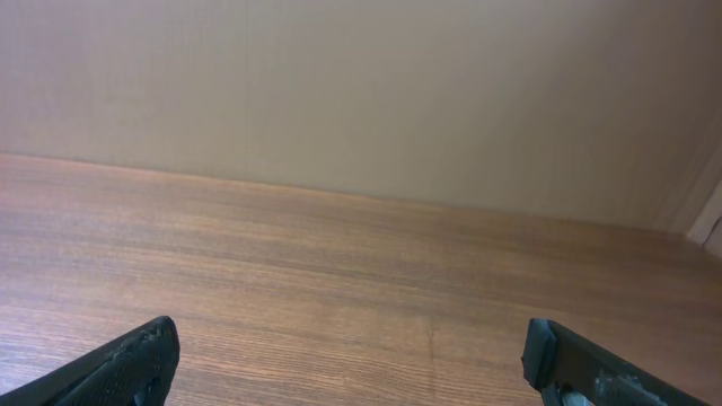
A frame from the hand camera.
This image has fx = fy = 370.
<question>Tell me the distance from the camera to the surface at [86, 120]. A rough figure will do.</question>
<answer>0.62 m.</answer>
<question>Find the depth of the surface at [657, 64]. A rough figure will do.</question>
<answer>Somewhere near 0.52 m.</answer>
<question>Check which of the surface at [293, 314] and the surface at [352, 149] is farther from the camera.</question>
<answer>The surface at [352, 149], it's more distant.</answer>
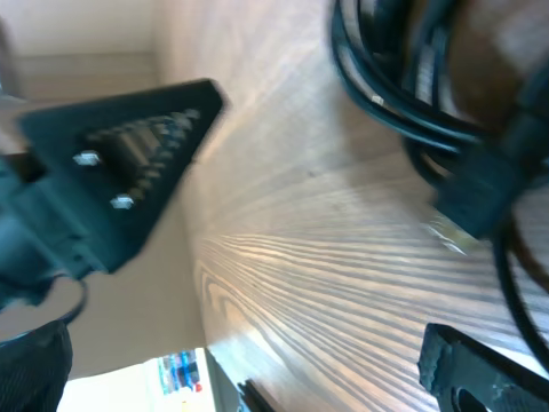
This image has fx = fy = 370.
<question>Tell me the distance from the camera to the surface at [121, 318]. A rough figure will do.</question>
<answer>0.88 m.</answer>
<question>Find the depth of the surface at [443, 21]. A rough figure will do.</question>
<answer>Somewhere near 0.15 m.</answer>
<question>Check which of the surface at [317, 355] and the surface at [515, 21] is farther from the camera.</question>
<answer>The surface at [317, 355], it's more distant.</answer>
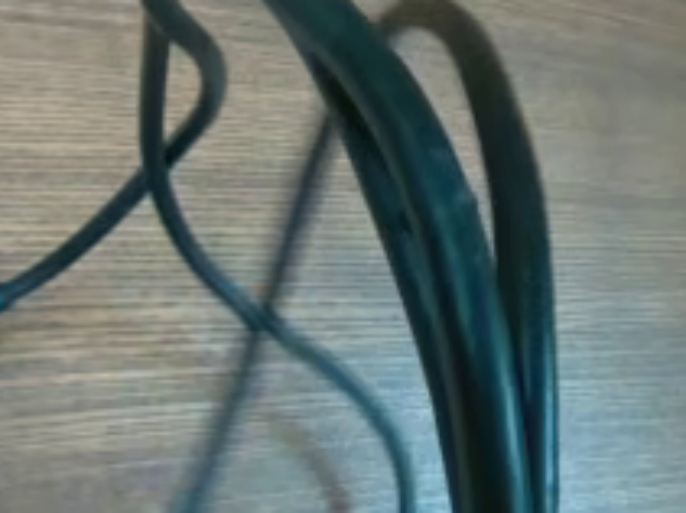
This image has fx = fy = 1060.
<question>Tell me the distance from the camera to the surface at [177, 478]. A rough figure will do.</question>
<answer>0.33 m.</answer>
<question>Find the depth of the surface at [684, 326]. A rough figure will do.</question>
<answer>Somewhere near 0.44 m.</answer>
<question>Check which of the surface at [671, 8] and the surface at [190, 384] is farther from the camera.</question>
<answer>The surface at [671, 8], it's more distant.</answer>
